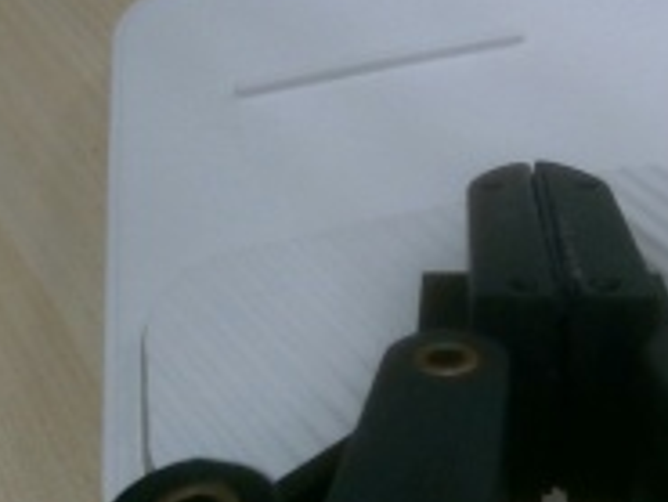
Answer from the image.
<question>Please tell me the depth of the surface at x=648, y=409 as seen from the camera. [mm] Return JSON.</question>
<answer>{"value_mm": 68}</answer>
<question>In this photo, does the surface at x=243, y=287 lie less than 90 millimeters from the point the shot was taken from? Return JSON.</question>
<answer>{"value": false}</answer>
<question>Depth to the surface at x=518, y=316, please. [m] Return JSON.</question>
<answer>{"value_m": 0.078}</answer>
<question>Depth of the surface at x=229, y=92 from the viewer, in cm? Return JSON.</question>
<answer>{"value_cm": 15.7}</answer>
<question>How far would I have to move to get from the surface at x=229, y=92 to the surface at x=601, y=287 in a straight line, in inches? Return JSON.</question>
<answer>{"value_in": 3.9}</answer>
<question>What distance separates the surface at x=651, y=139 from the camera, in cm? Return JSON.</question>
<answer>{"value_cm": 12.6}</answer>
